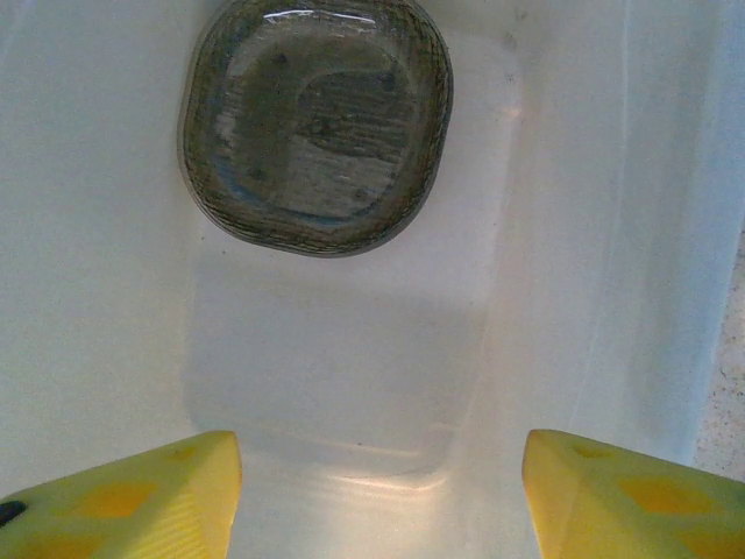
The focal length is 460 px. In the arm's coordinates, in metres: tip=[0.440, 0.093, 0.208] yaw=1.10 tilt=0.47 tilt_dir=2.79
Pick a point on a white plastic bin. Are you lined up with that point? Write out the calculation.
White plastic bin: at (550, 294)
Where the gripper would land: (398, 341)
Gap right in the picture ≈ 0.092 m
Gap up in the picture ≈ 0.029 m
Picture right, in the arm's axes = (cos(yaw), sin(yaw)) = (cos(1.10), sin(1.10)) = (0.454, 0.891)
Picture up, in the arm's axes = (-sin(yaw), cos(yaw)) = (-0.891, 0.454)
Move = gap right × picture right + gap up × picture up = 0.092 × (0.454, 0.891) + 0.029 × (-0.891, 0.454) = (0.016, 0.095) m
New position = tip + move = (0.440, 0.093) + (0.016, 0.095) = (0.456, 0.188) m
Distance to move = √(0.016² + 0.095²) = 0.096 m
Lined up (within 0.02 m)? 0.096 ≥ 0.02, so no
